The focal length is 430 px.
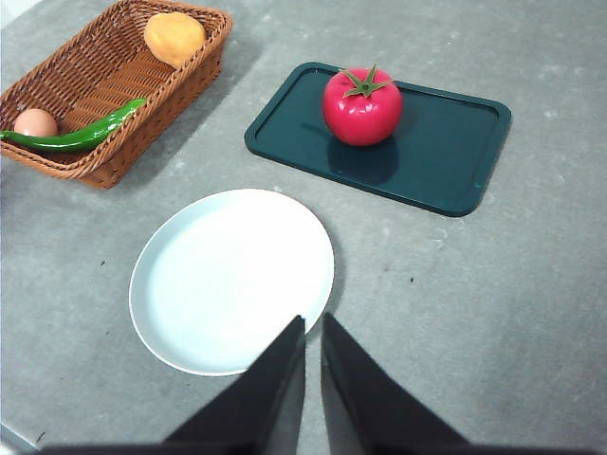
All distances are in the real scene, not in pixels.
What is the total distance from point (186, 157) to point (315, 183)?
156 millimetres

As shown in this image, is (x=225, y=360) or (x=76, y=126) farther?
(x=76, y=126)

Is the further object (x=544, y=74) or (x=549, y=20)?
(x=549, y=20)

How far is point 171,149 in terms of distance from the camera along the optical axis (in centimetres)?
50.2

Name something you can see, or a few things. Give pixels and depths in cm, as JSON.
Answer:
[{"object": "tray", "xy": [446, 172], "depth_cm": 43.5}, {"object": "tomato", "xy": [361, 106], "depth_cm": 42.3}]

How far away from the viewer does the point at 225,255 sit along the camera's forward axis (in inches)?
15.99

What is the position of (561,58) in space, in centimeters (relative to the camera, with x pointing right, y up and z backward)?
(30.2, 20.3, -51.7)

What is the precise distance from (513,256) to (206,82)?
0.411m

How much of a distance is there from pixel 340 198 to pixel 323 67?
204mm

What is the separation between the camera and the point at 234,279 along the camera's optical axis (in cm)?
39.1

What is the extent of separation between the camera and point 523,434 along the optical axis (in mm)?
303

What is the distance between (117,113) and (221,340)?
29.2 cm

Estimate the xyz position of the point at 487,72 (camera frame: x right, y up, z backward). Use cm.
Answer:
(21.3, 18.5, -51.7)

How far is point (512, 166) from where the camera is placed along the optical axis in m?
0.435

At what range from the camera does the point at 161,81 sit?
0.562m

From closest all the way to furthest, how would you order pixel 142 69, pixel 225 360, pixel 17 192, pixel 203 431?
pixel 203 431 → pixel 225 360 → pixel 17 192 → pixel 142 69

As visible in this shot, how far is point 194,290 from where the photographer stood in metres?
0.388

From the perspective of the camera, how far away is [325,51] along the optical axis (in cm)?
57.4
